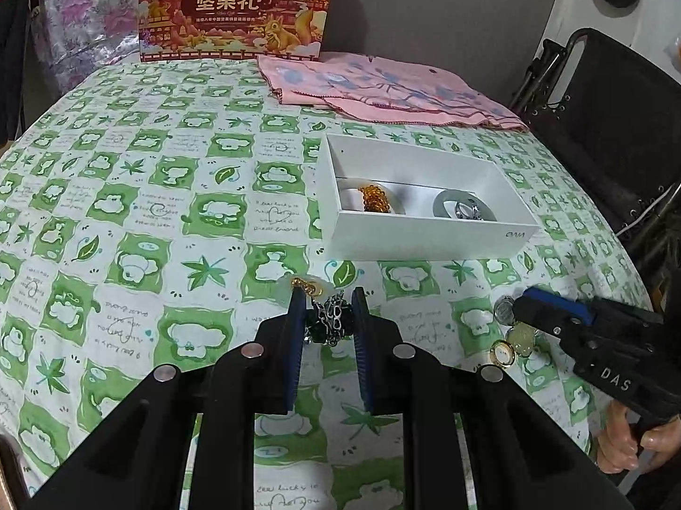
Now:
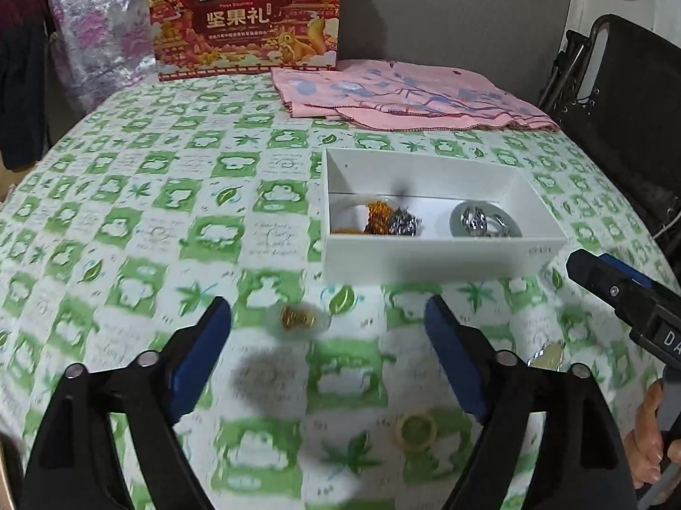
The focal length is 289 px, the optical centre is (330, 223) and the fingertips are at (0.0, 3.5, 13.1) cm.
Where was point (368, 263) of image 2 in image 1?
[371, 239]
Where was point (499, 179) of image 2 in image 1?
[477, 171]
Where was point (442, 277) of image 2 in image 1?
[431, 254]
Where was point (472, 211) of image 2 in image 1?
[452, 199]
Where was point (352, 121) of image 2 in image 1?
[340, 111]
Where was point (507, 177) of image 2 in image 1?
[484, 170]
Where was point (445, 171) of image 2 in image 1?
[429, 161]
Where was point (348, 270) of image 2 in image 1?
[352, 245]
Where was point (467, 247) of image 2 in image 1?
[455, 227]
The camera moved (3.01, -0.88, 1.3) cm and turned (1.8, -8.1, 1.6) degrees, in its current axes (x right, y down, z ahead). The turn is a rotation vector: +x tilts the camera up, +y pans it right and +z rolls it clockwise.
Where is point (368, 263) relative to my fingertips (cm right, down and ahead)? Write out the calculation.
Match in image 1: (371, 239)
Lens distortion: small
With the camera's turn undone = (371, 239) rotated by (-1.8, 8.1, -1.6) degrees = (415, 247)
Shift in x = 415 − 368 = 47 px
Pixels from centre = 415 − 330 = 85 px
Depth = (focal length × move right − pixels from centre × move ahead) ÷ shift = (289 × 3.01 − 85 × 1.3) ÷ 47 = (869.89 − 110.5) ÷ 47 = 759.39 ÷ 47 = 16.2 cm
Right of the camera = (x − centre x) × depth ÷ focal length = (368 − 330) × 16.2 ÷ 289 = 2.1 cm
Down from the camera = (y − centre y) × depth ÷ focal length = (263 − 223) × 16.2 ÷ 289 = 2.2 cm
Offset = (right, down, depth) − fingertips = (2.1, 2.2, 16.2) − (0.0, 3.5, 13.1) = (2.1, -1.3, 3.1) cm
If I closed now, would that point be between the fingertips? no
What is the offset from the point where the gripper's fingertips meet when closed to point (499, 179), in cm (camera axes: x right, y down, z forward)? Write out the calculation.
Match in image 1: (477, 171)
Lens distortion: too large to triangulate
Estimated depth ≈ 23.6 cm
Right of the camera ≈ 15.9 cm
Down from the camera ≈ -4.2 cm
Offset = (right, down, depth) − fingertips = (15.9, -4.2, 23.6) − (0.0, 3.5, 13.1) = (15.9, -7.7, 10.5) cm
If I closed now, would that point be between the fingertips? no
